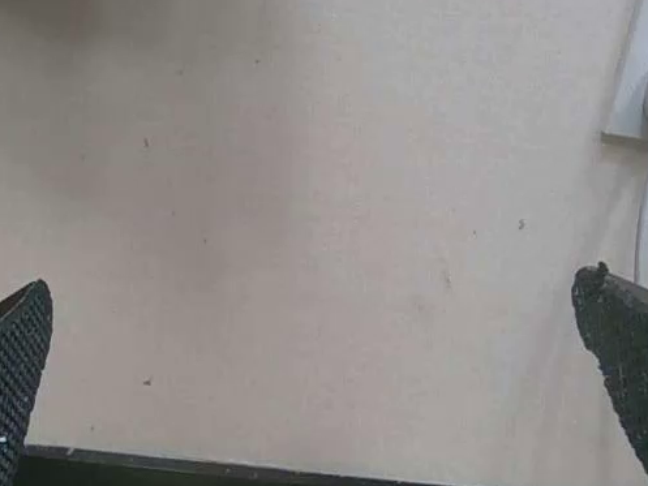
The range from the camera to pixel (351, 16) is 43.8 cm.
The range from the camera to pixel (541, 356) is 53.8 cm.
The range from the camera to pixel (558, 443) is 57.5 cm.
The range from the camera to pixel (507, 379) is 54.4 cm.
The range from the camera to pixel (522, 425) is 56.3 cm.
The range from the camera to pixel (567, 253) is 50.7 cm.
